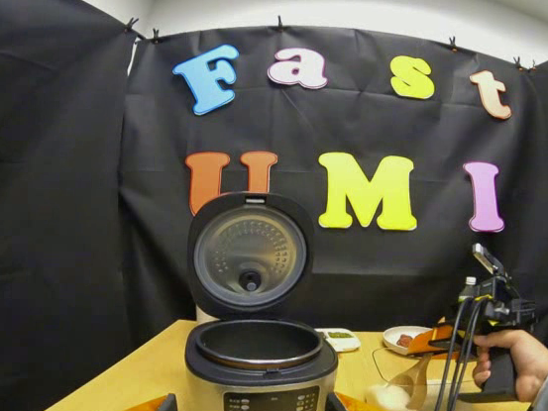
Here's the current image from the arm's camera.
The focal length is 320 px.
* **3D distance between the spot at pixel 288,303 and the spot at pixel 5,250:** 0.745 meters
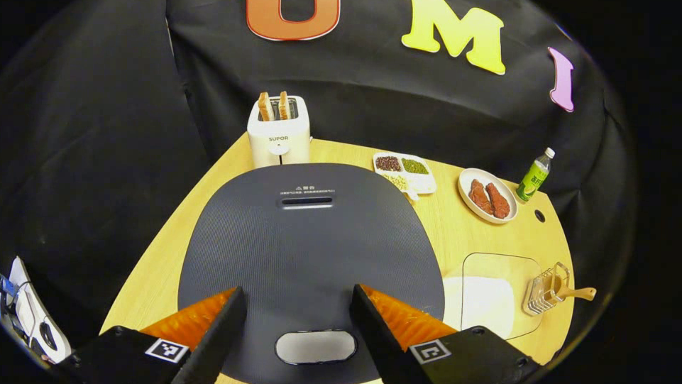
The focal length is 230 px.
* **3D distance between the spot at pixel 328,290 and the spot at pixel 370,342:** 0.060 meters
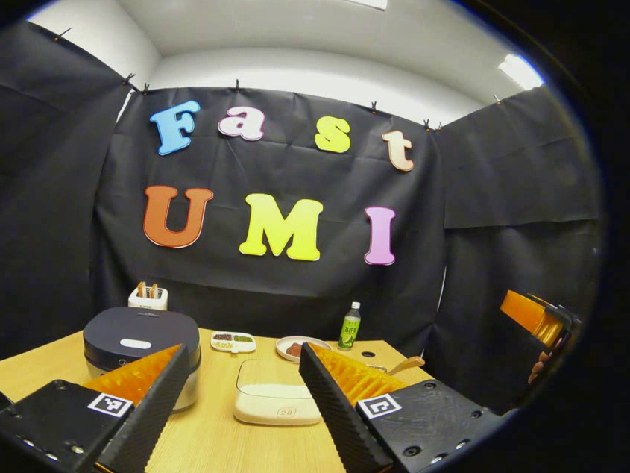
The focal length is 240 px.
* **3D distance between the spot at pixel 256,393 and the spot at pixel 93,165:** 1.151 meters
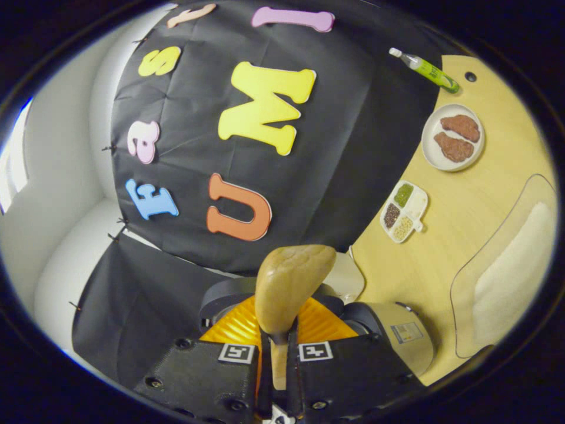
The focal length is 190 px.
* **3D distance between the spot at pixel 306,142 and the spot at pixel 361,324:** 0.599 meters
